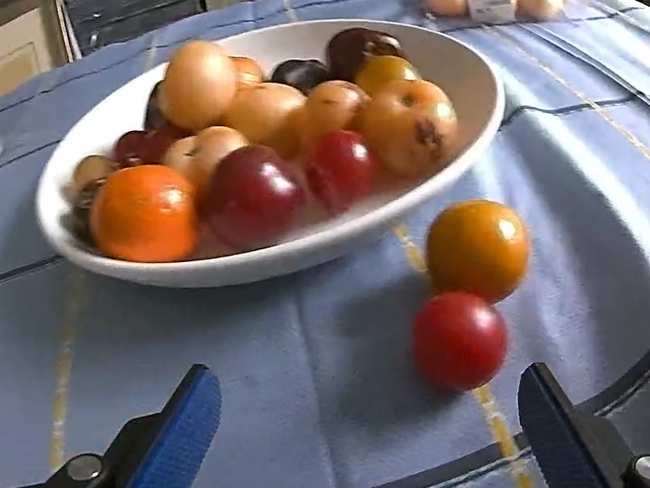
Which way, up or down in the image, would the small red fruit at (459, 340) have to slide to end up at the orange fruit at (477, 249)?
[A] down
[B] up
B
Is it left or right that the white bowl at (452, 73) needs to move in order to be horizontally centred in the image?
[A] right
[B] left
B
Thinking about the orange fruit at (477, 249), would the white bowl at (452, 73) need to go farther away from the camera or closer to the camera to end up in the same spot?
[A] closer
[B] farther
A
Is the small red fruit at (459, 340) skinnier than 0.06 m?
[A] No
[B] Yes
B
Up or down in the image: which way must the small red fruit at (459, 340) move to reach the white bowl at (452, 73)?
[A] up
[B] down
A
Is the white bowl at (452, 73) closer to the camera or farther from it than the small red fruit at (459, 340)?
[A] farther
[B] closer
A
